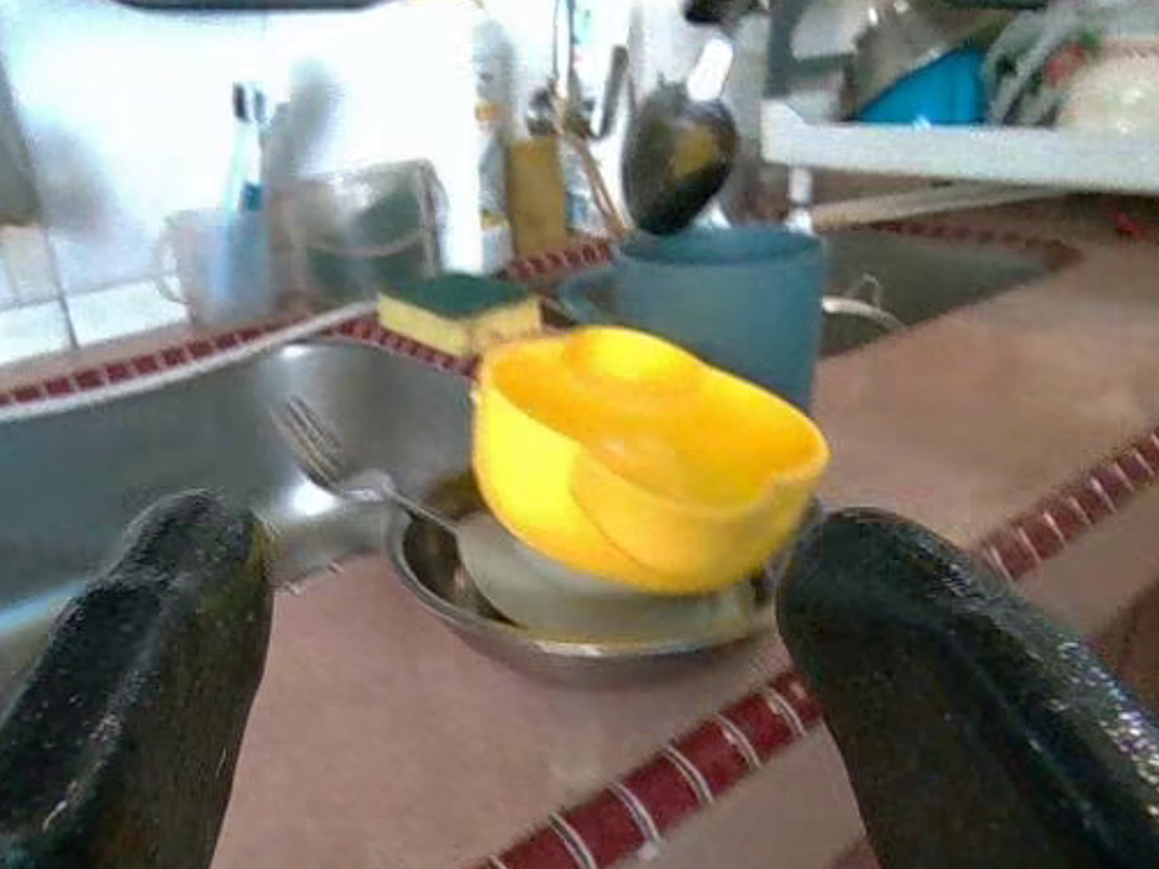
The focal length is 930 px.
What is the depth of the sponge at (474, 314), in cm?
64.1
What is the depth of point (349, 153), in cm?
75.3
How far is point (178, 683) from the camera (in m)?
0.07
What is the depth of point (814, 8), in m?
0.94
